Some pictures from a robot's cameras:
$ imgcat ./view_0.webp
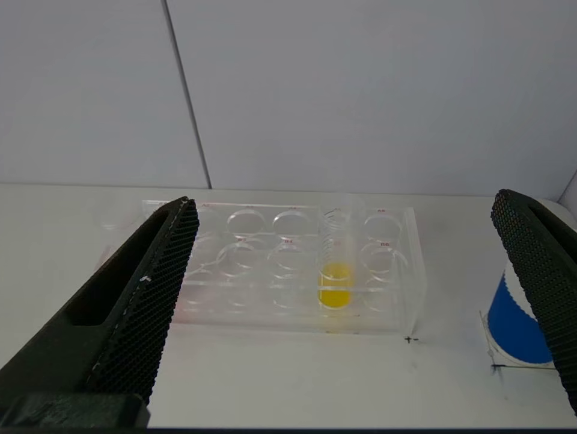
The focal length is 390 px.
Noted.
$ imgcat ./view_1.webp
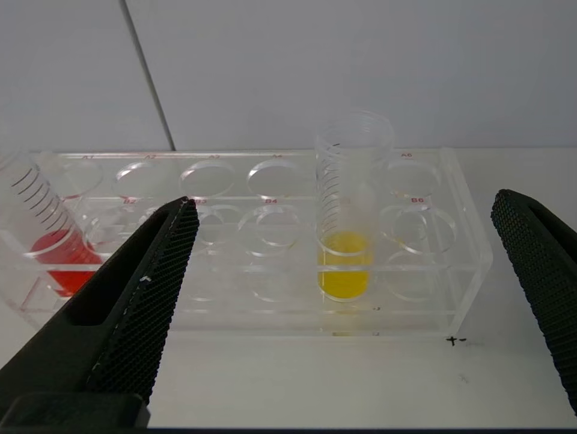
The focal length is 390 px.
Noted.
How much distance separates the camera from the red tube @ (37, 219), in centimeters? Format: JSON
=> {"value_cm": 18.4}
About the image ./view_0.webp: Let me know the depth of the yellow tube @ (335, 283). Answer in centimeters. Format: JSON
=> {"value_cm": 28.5}
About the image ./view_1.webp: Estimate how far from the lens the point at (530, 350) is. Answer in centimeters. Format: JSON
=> {"value_cm": 20.5}
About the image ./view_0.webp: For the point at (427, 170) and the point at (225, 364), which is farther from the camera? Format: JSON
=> {"value": "point at (427, 170)"}
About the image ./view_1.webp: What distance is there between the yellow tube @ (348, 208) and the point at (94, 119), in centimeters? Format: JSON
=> {"value_cm": 25.1}
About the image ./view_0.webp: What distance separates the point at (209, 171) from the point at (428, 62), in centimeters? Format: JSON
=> {"value_cm": 24.9}
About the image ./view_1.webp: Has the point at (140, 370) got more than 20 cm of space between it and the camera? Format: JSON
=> {"value": false}
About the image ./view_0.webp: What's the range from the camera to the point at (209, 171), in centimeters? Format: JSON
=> {"value_cm": 44.0}
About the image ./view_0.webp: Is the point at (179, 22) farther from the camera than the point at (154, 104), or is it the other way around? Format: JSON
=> {"value": "point at (154, 104)"}
